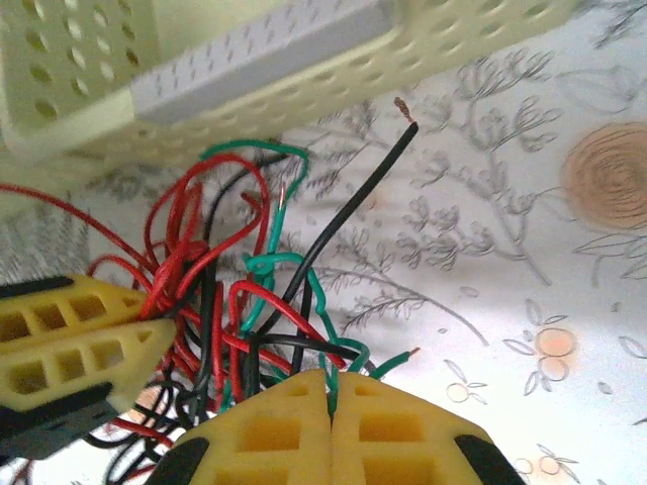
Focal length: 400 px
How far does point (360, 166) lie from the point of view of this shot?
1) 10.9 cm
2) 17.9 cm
2) 17.9 cm
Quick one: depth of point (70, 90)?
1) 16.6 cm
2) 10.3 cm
1) 16.6 cm
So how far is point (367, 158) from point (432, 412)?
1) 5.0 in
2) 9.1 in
1) 5.0 in
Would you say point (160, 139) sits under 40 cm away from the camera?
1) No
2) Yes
2) Yes
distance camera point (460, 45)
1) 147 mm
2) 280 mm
1) 147 mm
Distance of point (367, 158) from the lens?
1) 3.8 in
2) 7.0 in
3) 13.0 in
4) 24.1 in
2) 7.0 in
